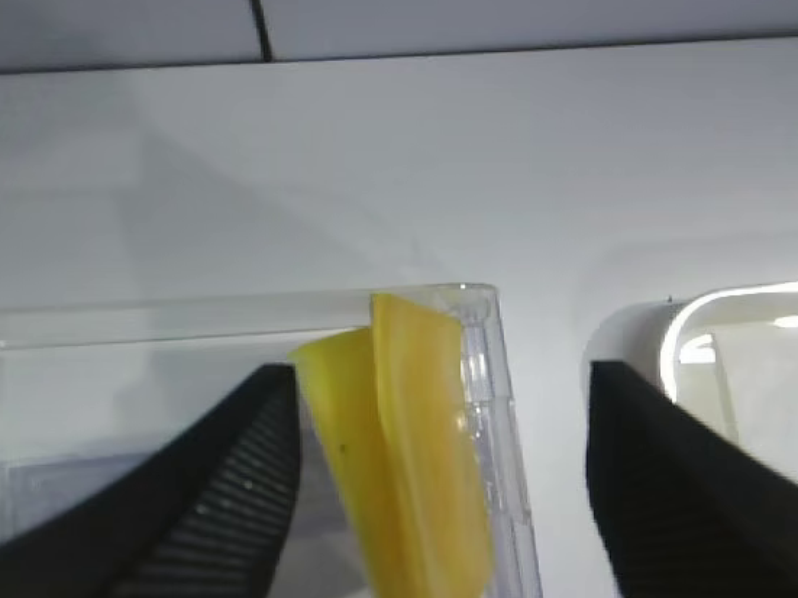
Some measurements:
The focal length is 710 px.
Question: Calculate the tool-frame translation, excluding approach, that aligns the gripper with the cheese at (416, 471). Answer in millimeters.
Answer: Left 7 mm; down 51 mm

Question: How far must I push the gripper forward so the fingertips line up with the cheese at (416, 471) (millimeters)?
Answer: Approx. 48 mm

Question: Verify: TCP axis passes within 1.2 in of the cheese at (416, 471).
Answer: No

